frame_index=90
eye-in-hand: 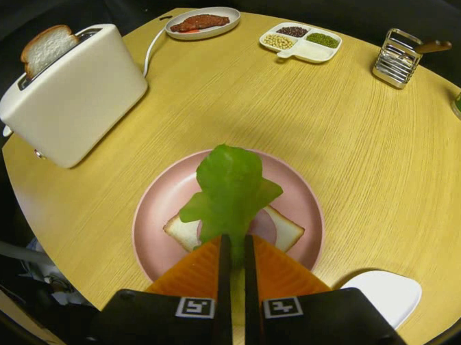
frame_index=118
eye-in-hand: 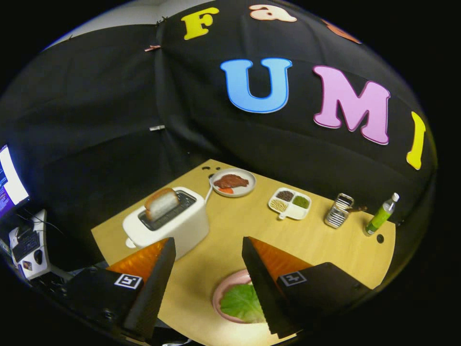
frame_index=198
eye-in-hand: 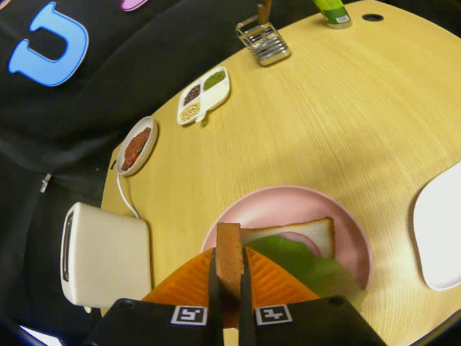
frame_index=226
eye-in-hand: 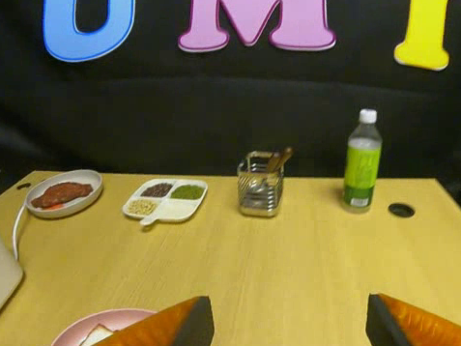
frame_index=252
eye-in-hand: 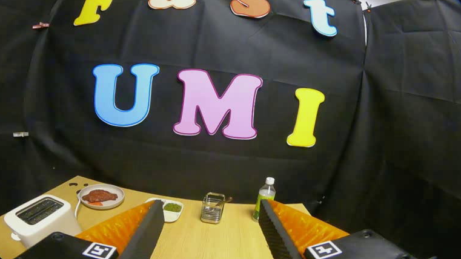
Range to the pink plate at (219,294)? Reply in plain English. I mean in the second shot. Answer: Looking through the camera, the pink plate at (219,294) is about 257 millimetres away.
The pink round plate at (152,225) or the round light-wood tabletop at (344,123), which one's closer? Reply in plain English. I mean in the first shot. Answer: Of the pink round plate at (152,225) and the round light-wood tabletop at (344,123), the one nearer the lens is the pink round plate.
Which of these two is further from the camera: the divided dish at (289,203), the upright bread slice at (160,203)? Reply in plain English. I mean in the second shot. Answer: Of the divided dish at (289,203) and the upright bread slice at (160,203), the one with the larger depth is the divided dish.
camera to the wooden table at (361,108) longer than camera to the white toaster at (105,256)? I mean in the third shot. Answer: No
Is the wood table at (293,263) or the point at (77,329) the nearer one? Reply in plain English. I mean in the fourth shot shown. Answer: Between the wood table at (293,263) and the point at (77,329), the one that comes first in depth is the point at (77,329).
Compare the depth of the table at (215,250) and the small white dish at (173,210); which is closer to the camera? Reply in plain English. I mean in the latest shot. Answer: Of the table at (215,250) and the small white dish at (173,210), the shallower in depth is the table.
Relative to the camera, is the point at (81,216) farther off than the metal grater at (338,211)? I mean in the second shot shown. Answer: Yes
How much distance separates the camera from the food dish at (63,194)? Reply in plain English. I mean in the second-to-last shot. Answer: The food dish at (63,194) appears at a camera distance of 686 millimetres.
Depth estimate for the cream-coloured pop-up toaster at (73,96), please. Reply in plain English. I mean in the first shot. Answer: The cream-coloured pop-up toaster at (73,96) sits 234 millimetres from the camera.
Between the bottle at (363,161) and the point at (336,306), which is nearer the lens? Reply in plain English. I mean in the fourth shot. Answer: The point at (336,306) and the bottle at (363,161) differ in depth, and the closer of them is the point at (336,306).
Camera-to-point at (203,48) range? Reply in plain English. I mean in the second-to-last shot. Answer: The point at (203,48) is at a depth of 658 millimetres.
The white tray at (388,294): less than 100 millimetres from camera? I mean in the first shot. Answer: No
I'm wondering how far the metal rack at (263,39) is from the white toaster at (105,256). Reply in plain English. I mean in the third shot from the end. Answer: The real-world distance between the white toaster at (105,256) and the metal rack at (263,39) is approximately 529 millimetres.
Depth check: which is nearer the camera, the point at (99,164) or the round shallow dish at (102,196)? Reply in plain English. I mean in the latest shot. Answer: Weighing the point at (99,164) against the round shallow dish at (102,196) for camera distance, the nearer is the round shallow dish at (102,196).
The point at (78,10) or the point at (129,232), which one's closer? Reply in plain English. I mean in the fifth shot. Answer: For the point at (129,232) versus the point at (78,10), closer to the camera is the point at (129,232).
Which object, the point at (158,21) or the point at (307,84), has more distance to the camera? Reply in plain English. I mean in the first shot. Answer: When the point at (158,21) and the point at (307,84) are compared by camera distance, the farther is the point at (158,21).
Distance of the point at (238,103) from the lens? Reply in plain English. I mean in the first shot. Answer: From where the picture was taken, the point at (238,103) is about 326 millimetres away.
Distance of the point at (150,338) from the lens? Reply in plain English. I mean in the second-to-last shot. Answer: Looking through the camera, the point at (150,338) is about 103 millimetres away.
